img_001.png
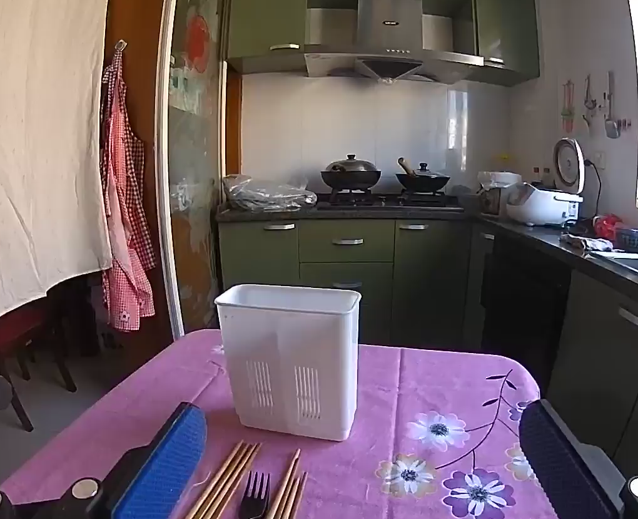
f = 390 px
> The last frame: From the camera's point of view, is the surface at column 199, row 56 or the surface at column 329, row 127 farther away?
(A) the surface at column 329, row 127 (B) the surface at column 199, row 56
A
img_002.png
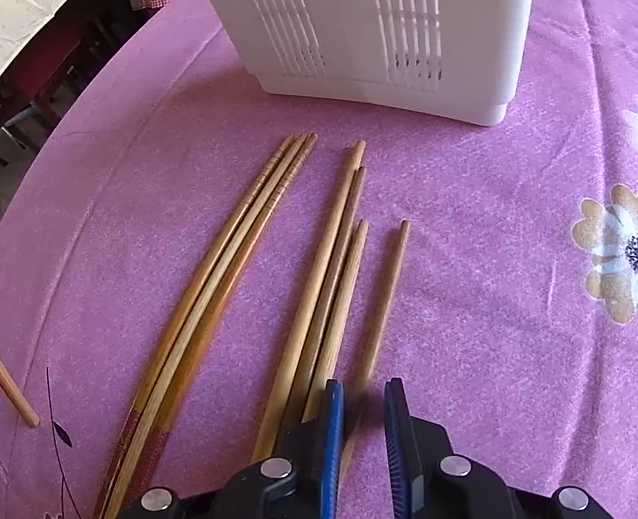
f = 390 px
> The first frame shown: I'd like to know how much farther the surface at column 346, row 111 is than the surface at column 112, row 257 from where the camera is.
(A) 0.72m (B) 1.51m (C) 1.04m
C
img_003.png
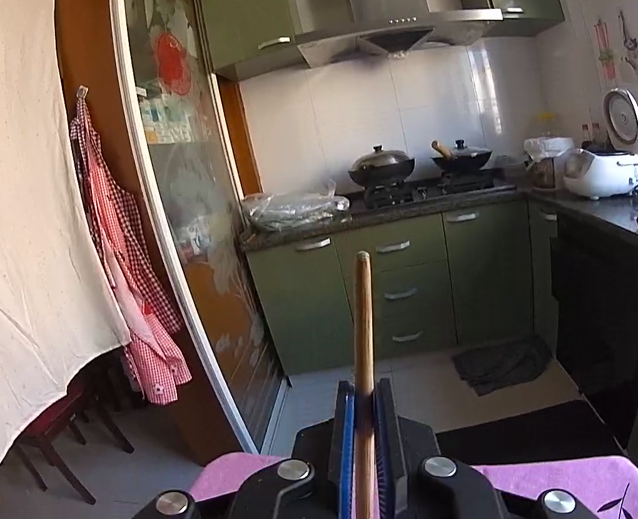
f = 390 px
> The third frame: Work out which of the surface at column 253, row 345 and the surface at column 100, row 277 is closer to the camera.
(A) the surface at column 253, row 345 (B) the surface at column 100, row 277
B
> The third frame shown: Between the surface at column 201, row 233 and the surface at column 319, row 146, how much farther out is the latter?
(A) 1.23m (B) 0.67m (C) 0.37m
B
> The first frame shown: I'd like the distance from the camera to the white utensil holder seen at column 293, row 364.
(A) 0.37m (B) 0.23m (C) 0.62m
A
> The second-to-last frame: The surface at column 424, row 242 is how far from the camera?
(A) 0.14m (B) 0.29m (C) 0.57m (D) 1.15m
A
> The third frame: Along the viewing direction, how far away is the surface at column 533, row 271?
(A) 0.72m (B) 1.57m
B
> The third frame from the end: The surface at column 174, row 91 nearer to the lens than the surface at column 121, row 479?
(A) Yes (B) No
B
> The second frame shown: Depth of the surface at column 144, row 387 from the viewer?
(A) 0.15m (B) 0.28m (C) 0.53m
A
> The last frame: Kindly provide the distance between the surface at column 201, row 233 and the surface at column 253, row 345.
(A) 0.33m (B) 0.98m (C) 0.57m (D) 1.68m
C
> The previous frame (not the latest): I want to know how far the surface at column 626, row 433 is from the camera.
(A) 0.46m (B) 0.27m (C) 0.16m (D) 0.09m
D
